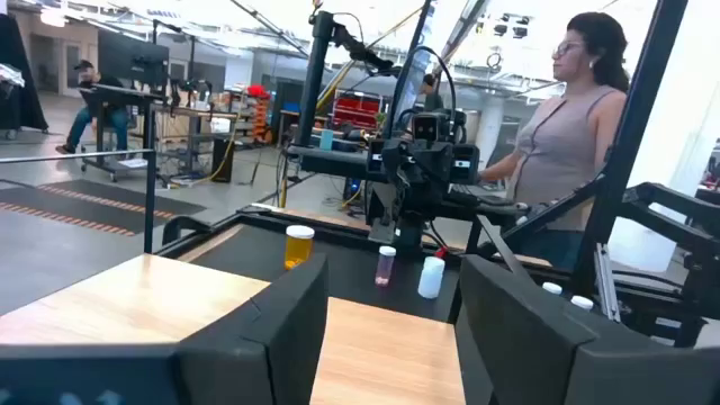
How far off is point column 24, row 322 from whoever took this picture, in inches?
13.9
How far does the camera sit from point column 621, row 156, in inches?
26.0
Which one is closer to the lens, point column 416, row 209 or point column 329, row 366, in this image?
point column 329, row 366
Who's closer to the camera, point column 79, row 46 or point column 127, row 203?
point column 127, row 203
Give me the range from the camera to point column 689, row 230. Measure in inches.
27.2
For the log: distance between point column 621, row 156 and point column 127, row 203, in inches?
112.2
